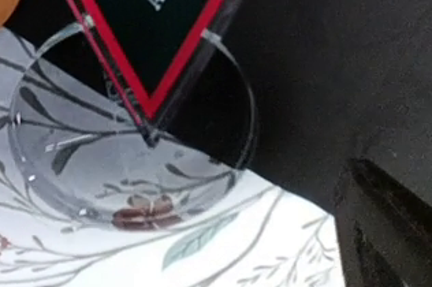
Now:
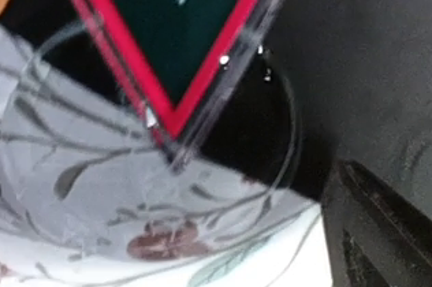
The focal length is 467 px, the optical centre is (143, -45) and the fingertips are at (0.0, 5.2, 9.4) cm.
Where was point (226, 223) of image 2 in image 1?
[196, 198]
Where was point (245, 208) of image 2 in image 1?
[212, 185]
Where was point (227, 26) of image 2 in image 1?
[195, 28]
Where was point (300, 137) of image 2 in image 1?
[257, 126]
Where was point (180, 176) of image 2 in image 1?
[157, 156]
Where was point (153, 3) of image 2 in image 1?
[134, 9]
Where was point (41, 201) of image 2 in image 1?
[40, 177]
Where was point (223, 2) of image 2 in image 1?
[192, 8]
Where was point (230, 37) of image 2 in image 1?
[197, 37]
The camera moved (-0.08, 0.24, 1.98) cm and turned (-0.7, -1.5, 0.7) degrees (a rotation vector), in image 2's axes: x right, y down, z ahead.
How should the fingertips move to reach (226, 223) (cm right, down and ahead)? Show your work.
In image 1: (196, 198)
Lens distortion: too large to triangulate
Depth ≈ 9.9 cm
Right of the camera ≈ 2.0 cm
Down from the camera ≈ 6.5 cm
From the fingertips = (right, down, depth) − fingertips = (2.0, 6.5, 9.9) − (0.0, 5.2, 9.4) = (2.0, 1.3, 0.5) cm
Would closing now pinch that exact spot? maybe
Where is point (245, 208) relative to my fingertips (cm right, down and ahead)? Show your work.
In image 1: (212, 185)
Lens distortion: too large to triangulate
Depth ≈ 9.8 cm
Right of the camera ≈ 2.4 cm
Down from the camera ≈ 6.0 cm
From the fingertips = (right, down, depth) − fingertips = (2.4, 6.0, 9.8) − (0.0, 5.2, 9.4) = (2.4, 0.8, 0.4) cm
Would closing now pinch that exact spot? maybe
